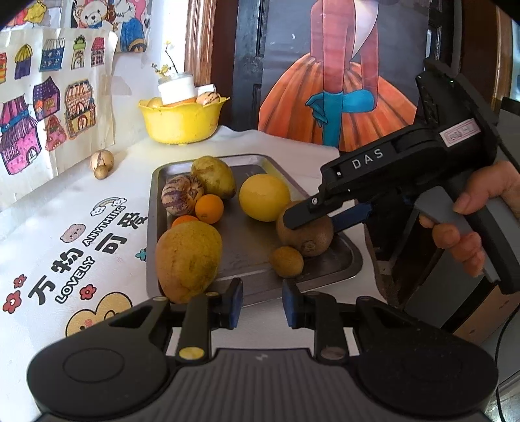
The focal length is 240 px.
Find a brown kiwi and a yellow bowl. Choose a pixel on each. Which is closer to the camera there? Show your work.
Brown kiwi: at (286, 260), depth ≈ 20.2 cm
Yellow bowl: at (188, 122), depth ≈ 44.4 cm
Compare the depths: 20.2 < 44.4
Answer: brown kiwi
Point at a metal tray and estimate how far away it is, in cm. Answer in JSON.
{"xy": [250, 241], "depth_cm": 25.5}
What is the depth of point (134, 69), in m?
0.412
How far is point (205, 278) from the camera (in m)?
0.171
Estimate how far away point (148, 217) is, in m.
0.254
